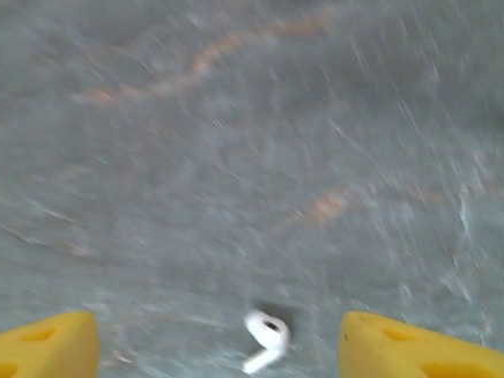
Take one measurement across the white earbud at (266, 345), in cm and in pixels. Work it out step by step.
Real size ~ 2.7 cm
Edge pixels: (265, 366), (268, 314)
Apparent size = sqrt((268 - 265)**2 + (366 - 314)**2) = 52 px
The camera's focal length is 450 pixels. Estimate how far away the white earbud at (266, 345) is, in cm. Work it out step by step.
Distance = focal length * real size / apparent size = 450 * 2.7 / 52 = 23.4 cm
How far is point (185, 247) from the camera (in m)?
0.257
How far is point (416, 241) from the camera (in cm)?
20.8
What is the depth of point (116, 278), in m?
0.274
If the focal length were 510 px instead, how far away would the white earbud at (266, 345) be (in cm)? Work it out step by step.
Distance = focal length * real size / apparent size = 510 * 2.7 / 52 = 26.5 cm
